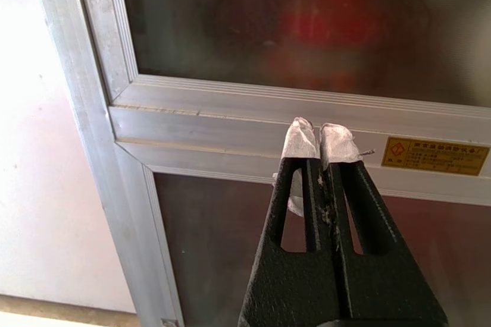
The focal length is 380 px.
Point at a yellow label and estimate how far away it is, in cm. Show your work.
Position in the image: (435, 156)
Edge pixels: (384, 151), (484, 161)
Size in the image = √((484 − 384)² + (161 − 151)²) = 100 px
Real size ≈ 9.2 cm
Depth = focal length × real size / size in the image = 380 × 9.2 / 100 = 35.0 cm
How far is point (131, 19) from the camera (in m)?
0.317
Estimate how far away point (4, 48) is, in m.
0.582
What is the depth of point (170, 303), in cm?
54.3
